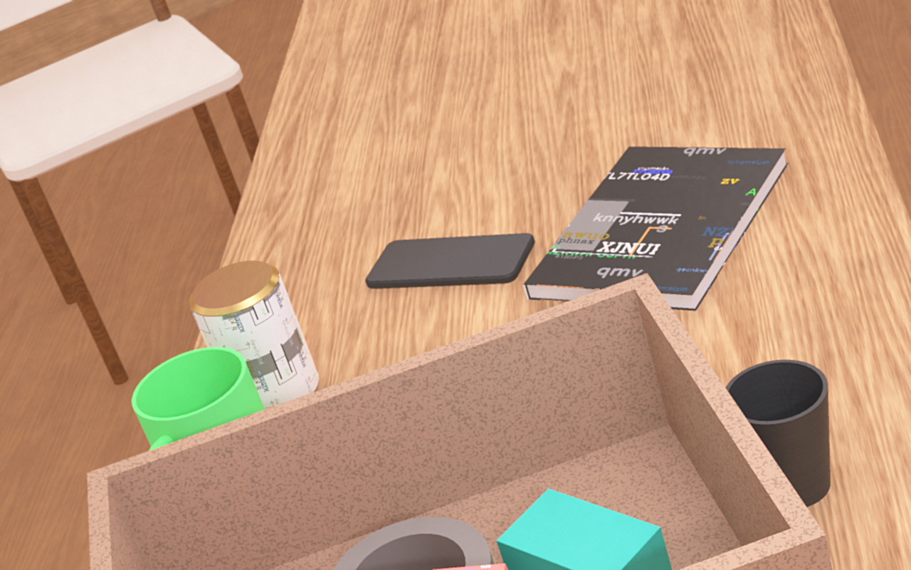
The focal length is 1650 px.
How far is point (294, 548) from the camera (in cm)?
114.9
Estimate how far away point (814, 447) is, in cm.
103.5
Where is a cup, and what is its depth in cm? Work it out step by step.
Location: (796, 434)
Edge pixels: (762, 363), (830, 462)
Apparent size = √((830 − 762)² + (462 − 363)²) = 120 px
Actual size ≈ 7.6 cm
Distance from the camera = focal length × actual size / apparent size = 1650 × 7.6 / 120 = 104.5 cm
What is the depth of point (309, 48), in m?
1.961
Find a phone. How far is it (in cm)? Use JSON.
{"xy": [451, 261], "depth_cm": 143.1}
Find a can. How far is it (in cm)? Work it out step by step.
Location: (256, 328)
Edge pixels: (221, 347), (296, 318)
Apparent size = √((296 − 221)² + (347 − 318)²) = 80 px
Actual size ≈ 6.3 cm
Distance from the camera = focal length × actual size / apparent size = 1650 × 6.3 / 80 = 129.9 cm
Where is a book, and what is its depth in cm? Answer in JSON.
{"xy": [660, 223], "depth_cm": 137.6}
